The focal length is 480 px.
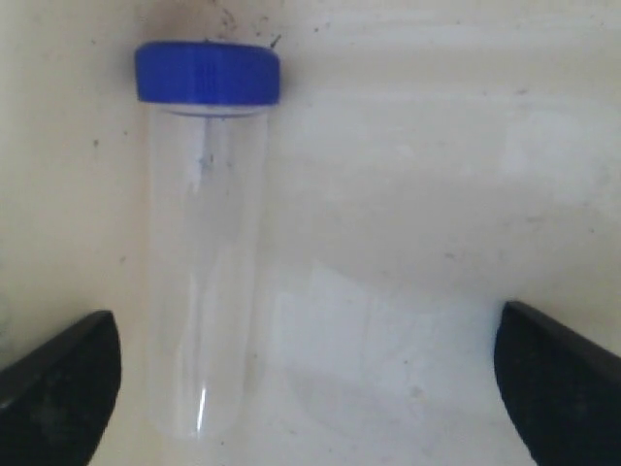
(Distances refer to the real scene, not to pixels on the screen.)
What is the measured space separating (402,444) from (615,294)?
0.071m

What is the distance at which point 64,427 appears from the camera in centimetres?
9.4

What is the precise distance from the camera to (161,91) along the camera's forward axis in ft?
0.330

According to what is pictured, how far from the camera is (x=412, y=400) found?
0.137 m

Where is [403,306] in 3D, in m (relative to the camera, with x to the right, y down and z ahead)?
(0.026, 0.026, 0.131)

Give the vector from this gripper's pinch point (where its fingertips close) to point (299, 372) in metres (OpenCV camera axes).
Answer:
(-0.002, 0.017, 0.025)

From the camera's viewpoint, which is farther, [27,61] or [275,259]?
[275,259]

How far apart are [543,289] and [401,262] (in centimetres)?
3.5

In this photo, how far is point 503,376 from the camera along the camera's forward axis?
11.9cm

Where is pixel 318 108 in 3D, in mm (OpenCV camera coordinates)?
(3, -27, 125)

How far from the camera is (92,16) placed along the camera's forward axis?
0.105 m

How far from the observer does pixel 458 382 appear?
132 mm

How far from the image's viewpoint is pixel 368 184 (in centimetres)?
12.6

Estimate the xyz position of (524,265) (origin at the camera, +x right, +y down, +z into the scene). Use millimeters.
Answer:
(53, 13, 119)

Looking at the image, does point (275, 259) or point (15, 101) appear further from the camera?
point (275, 259)

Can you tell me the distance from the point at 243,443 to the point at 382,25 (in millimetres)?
134

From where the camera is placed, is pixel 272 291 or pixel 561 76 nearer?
pixel 561 76

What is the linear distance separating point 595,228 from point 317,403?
3.56 inches

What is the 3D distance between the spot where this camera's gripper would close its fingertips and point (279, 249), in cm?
2.9

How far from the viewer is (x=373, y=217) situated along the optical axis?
12.8 cm

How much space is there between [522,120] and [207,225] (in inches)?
3.26

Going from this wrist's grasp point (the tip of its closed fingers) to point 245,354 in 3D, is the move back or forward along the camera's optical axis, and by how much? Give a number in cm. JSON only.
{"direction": "forward", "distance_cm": 2.9}

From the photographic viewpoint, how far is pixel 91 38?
10.6cm

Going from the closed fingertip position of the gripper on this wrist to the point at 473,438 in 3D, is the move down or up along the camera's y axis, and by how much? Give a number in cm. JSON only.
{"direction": "down", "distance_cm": 3.1}

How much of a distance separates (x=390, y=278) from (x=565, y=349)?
1.83 inches
